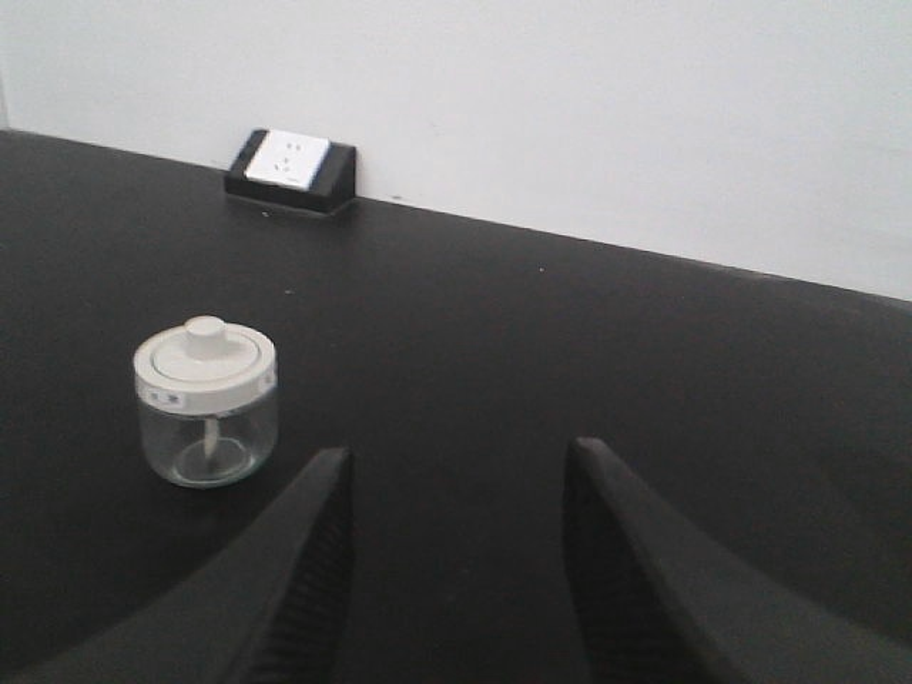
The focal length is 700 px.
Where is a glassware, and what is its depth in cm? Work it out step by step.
Pixel: (207, 402)
Edges: (201, 316), (213, 487)
Size in the image = √((213 - 201)² + (487 - 316)²) = 171 px
Actual size ≈ 10.7 cm
Distance from the camera = focal length · actual size / size in the image = 700 · 10.7 / 171 = 43.8 cm
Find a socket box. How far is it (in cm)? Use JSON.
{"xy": [291, 168], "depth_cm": 90.7}
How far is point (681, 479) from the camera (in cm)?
51.0
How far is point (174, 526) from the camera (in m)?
0.423
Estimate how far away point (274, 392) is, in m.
0.448
